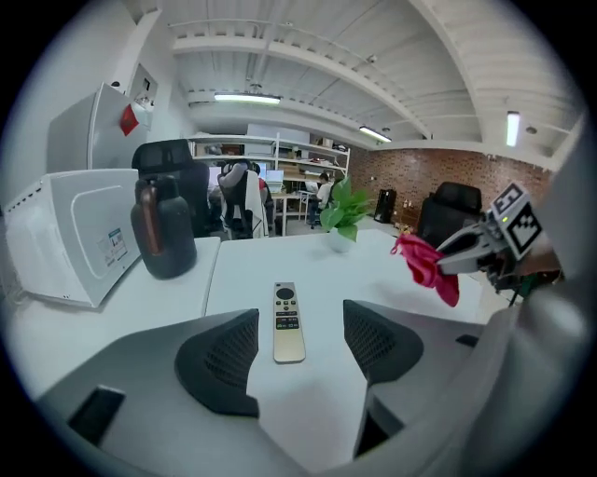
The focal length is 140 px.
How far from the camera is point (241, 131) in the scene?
346.0 cm

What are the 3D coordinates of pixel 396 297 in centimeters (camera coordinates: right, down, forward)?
(22.7, 14.4, 28.1)

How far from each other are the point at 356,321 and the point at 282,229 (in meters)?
2.394

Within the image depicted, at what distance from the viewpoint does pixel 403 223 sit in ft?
12.155

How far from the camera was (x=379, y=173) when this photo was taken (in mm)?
4180

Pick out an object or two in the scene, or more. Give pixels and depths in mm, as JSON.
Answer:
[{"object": "slim gold remote control", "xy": [289, 320], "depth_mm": 209}, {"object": "pink cloth", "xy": [426, 263], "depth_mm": 191}]

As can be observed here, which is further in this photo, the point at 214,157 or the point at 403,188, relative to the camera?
the point at 403,188

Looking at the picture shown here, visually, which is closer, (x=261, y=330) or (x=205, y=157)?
(x=261, y=330)

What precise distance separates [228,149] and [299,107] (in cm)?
220.8

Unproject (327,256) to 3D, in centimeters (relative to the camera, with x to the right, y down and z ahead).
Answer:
(8.8, 6.4, 44.7)

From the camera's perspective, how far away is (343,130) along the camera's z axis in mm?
3541

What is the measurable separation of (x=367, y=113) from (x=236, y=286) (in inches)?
171.15

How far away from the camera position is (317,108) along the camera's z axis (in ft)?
8.963

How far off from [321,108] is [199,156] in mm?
3039

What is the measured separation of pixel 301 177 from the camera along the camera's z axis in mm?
3124

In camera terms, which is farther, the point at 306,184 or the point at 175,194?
the point at 306,184

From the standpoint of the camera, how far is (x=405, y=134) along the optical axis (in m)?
3.061

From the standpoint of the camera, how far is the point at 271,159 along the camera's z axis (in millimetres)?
2768
